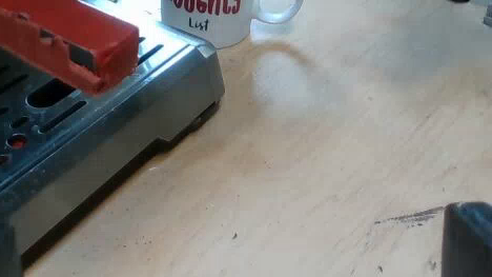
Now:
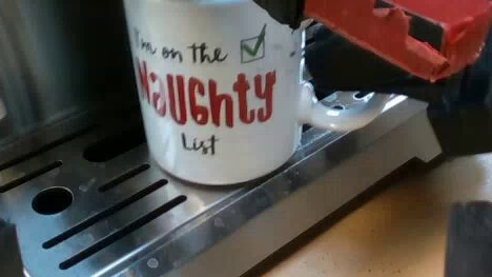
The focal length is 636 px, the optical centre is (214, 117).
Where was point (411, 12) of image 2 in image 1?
[68, 40]
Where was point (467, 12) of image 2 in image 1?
[113, 38]
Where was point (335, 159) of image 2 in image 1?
[81, 151]
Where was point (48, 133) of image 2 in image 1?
out of view
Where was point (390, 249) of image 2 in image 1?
[142, 223]
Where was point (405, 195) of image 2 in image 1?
[155, 172]
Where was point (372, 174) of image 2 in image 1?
[120, 159]
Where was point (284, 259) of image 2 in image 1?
[45, 251]
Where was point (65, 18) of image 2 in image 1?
out of view
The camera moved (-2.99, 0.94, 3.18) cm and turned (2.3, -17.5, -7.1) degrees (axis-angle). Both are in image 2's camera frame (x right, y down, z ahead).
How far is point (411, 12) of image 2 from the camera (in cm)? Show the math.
In image 1: (68, 40)
Lens distortion: small
Corrected for the turn = (68, 40) rotated by (-2.3, 17.5, 7.1) degrees = (273, 62)
Parallax in x = 273 - 411 = -138 px
Pixels from centre = 273 - 214 = 59 px
Depth = (focal length * move right - pixels from centre * move ahead) / parallax = (636 * (-2.99) - 59 * 3.18) / (-138) = (-1901.64 - 187.62) / (-138) = -2089.26 / (-138) = 15.1 cm
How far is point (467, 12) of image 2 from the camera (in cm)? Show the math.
In image 1: (113, 38)
Lens distortion: small
Corrected for the turn = (113, 38) rotated by (-2.3, 17.5, 7.1) degrees = (317, 64)
Parallax in x = 317 - 467 = -150 px
Pixels from centre = 317 - 214 = 103 px
Depth = (focal length * move right - pixels from centre * move ahead) / parallax = (636 * (-2.99) - 103 * 3.18) / (-150) = (-1901.64 - 327.54) / (-150) = -2229.18 / (-150) = 14.9 cm
